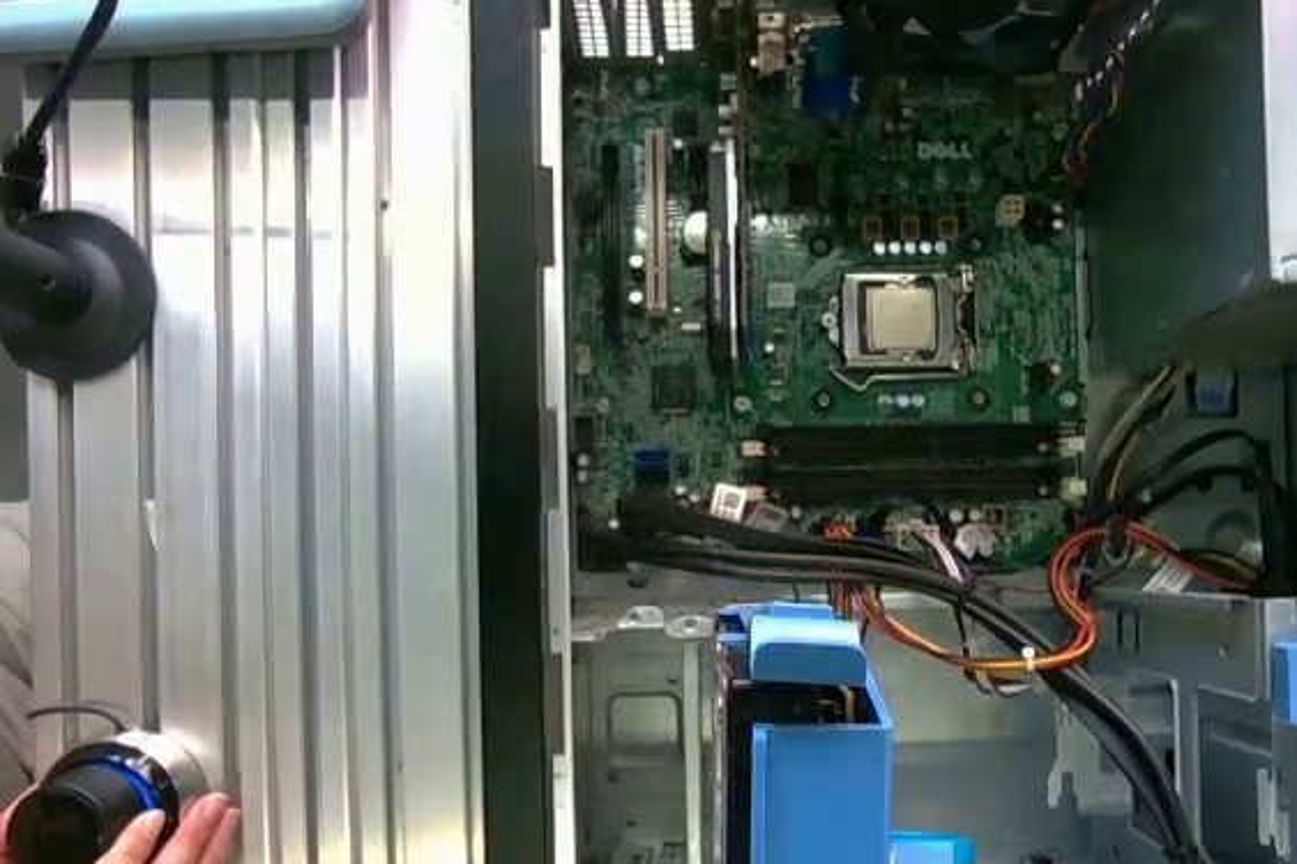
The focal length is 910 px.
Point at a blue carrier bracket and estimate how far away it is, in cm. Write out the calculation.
Position in the image: (821, 775)
Opposite edges: (751, 761), (893, 748)
Apparent size = √((893 - 751)² + (761 - 748)²) = 143 px
True size ≈ 2.0 cm
Depth = focal length · true size / apparent size = 910 · 2.0 / 143 = 12.7 cm
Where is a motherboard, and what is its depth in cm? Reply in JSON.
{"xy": [825, 273], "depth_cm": 43.4}
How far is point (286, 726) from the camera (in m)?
0.445
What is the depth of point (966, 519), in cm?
42.8
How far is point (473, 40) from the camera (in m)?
0.276
